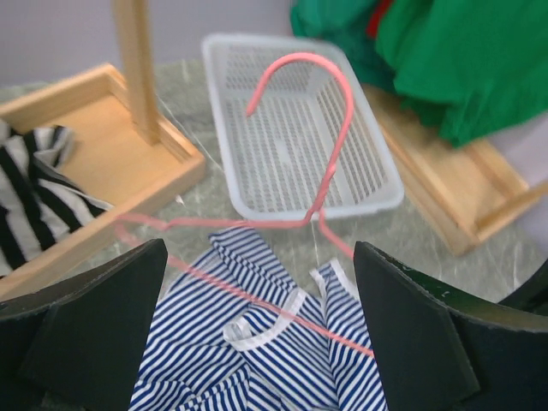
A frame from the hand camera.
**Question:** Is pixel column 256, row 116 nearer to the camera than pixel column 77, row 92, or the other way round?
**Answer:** Pixel column 77, row 92, I think.

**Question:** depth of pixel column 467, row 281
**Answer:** That's 58 cm.

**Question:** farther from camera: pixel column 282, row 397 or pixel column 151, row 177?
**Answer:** Pixel column 151, row 177 sits farther back.

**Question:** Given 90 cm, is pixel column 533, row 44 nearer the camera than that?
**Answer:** yes

